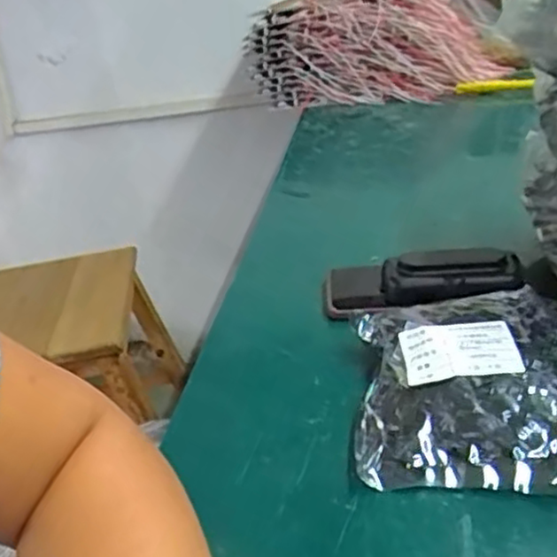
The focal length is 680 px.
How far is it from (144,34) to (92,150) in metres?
0.344

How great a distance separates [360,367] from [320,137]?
62.1 centimetres

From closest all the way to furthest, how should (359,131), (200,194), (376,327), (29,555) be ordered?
(29,555), (376,327), (359,131), (200,194)

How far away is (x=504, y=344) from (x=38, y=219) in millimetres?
1471

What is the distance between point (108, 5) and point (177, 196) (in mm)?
434

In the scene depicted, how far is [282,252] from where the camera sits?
1.121 metres

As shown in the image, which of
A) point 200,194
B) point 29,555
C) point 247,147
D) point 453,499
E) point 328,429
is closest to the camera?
point 29,555

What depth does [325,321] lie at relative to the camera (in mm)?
556

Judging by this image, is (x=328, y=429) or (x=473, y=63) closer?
(x=328, y=429)

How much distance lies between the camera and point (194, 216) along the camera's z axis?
5.232ft

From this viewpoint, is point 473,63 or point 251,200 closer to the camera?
point 473,63

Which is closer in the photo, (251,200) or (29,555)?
(29,555)

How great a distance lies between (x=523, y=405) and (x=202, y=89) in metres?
1.106

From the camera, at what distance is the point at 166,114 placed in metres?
1.475

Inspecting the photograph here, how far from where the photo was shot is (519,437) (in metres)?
0.383

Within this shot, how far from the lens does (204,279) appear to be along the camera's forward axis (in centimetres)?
165.4

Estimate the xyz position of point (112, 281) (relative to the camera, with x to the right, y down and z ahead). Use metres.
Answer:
(-0.321, 0.005, 1.324)

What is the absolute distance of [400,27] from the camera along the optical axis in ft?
3.630

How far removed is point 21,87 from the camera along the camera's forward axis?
1.554 m

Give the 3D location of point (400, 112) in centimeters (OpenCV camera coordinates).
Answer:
(18.8, -25.4, 105.1)

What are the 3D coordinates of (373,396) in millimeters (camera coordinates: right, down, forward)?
(60, 75, 439)

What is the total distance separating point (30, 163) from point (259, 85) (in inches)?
27.70

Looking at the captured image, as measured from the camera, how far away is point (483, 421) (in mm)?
396
